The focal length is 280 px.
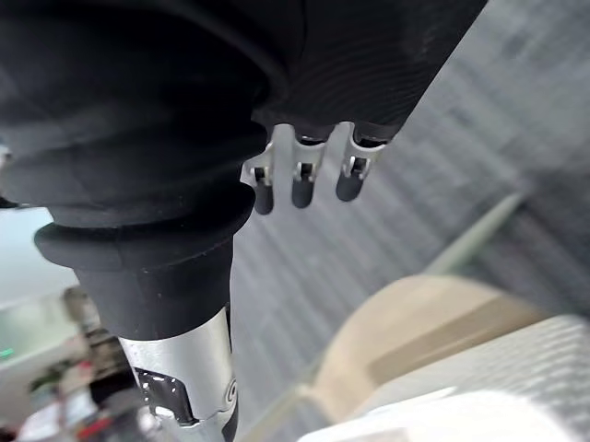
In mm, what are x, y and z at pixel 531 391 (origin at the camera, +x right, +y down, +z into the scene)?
(158, 104, 178)

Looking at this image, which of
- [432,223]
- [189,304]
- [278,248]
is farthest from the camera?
[278,248]

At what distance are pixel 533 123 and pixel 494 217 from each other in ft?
0.617

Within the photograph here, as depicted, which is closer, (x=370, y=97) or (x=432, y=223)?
(x=370, y=97)

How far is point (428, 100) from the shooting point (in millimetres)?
603

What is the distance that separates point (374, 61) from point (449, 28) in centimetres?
1.7

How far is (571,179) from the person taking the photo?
1.559 feet

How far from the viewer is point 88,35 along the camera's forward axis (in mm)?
34

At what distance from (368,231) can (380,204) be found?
0.090 m

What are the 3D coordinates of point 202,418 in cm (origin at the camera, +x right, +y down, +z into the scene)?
(-2.5, 5.4, 8.1)

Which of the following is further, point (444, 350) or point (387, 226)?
point (387, 226)

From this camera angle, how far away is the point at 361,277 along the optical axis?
34.62 inches

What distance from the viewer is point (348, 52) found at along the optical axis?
6.0cm

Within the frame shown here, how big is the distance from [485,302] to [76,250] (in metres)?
0.319

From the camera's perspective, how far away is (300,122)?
0.081 metres

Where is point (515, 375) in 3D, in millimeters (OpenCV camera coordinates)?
(162, 102, 197)

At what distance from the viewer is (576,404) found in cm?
16.7

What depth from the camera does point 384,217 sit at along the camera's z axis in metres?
0.762

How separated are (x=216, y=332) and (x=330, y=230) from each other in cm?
85.7

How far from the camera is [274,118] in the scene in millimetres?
71

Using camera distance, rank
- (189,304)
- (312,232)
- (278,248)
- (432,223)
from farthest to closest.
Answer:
(278,248), (312,232), (432,223), (189,304)

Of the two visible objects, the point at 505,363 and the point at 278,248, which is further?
the point at 278,248

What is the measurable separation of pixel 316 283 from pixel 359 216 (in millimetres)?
341
